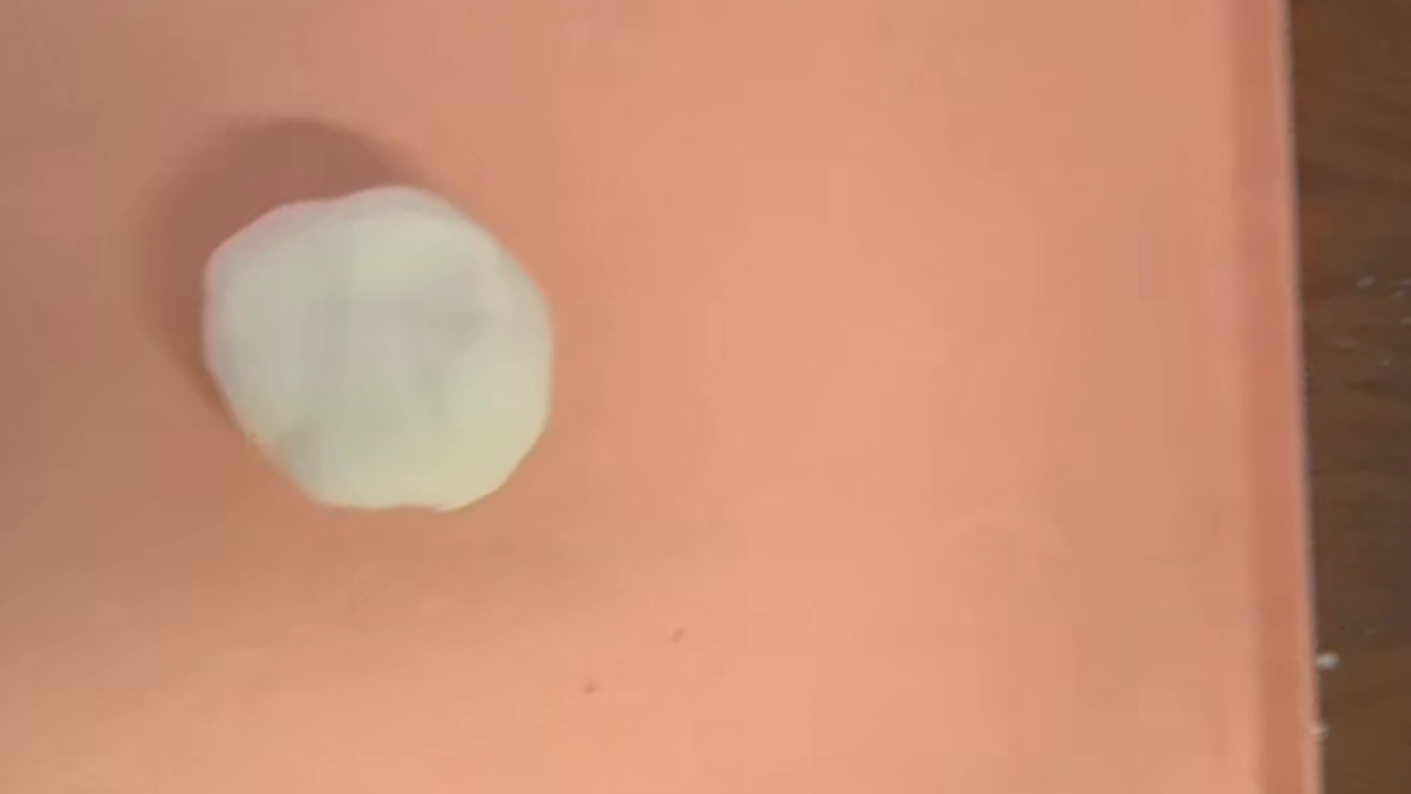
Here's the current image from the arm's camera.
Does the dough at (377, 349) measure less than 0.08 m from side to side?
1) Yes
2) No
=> 1
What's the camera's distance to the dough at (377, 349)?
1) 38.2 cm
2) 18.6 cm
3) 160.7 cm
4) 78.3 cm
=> 2
